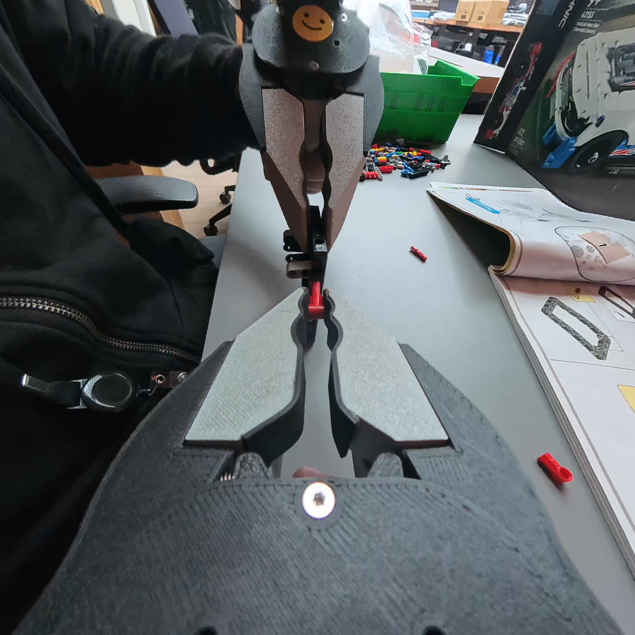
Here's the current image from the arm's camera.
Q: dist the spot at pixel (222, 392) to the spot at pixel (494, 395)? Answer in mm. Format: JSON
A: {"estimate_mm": 198}
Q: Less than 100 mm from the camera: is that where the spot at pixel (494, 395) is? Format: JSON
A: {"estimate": false}
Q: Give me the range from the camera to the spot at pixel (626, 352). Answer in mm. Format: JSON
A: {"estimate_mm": 219}
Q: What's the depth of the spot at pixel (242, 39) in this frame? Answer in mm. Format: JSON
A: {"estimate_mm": 2682}
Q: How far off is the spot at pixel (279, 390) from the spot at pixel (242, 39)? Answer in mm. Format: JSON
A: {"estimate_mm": 3912}
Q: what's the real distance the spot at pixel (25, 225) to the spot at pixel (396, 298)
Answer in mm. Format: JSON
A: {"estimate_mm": 284}
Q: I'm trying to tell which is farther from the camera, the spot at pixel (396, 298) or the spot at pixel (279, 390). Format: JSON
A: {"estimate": "spot at pixel (396, 298)"}
